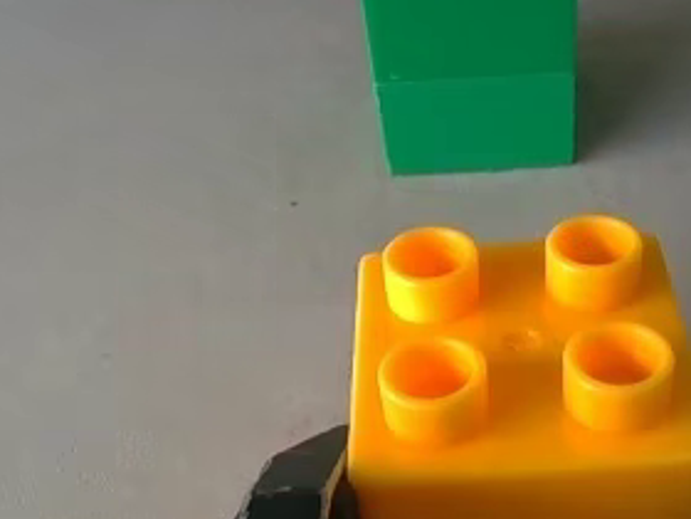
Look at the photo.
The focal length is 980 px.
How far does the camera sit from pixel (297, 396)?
Depth: 131 millimeters.
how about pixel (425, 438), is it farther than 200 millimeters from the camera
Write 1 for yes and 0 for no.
0
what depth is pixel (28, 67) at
It's about 198 millimeters away.
